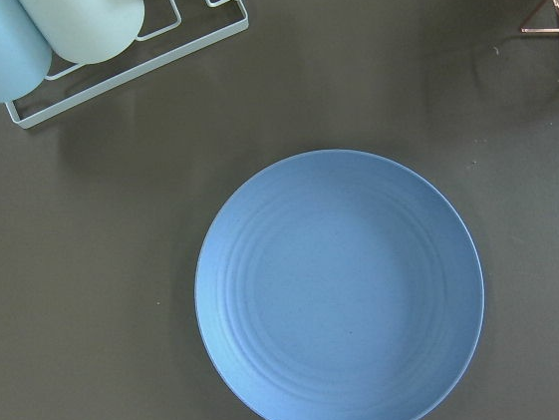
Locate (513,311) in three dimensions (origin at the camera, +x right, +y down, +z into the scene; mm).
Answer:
(195, 85, 390)

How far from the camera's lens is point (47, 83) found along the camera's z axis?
0.43m

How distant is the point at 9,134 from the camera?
422mm

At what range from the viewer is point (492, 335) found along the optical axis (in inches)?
15.22

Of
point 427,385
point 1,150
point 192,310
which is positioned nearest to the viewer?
point 427,385

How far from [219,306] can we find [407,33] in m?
0.30

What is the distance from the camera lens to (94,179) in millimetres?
413

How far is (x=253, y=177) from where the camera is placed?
38.4cm

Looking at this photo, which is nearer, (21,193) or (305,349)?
(305,349)

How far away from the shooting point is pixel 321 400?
0.37 meters

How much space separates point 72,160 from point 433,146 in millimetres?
325

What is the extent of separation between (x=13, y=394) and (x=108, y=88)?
0.28 metres

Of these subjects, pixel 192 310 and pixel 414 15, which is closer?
pixel 192 310

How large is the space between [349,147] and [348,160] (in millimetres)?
28

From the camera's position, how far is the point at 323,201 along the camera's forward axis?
0.40 m

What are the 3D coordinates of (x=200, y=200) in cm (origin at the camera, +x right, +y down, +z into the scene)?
(-7.0, -0.9, 41.0)

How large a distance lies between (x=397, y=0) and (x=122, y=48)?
0.26 m

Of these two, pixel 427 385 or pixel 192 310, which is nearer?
pixel 427 385

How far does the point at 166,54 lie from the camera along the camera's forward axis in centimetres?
42.4

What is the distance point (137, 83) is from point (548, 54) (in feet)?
1.24

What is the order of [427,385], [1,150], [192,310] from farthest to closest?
[1,150] → [192,310] → [427,385]

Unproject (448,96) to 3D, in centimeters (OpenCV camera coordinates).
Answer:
(15.2, -10.2, 42.4)

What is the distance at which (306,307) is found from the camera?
38.9 cm
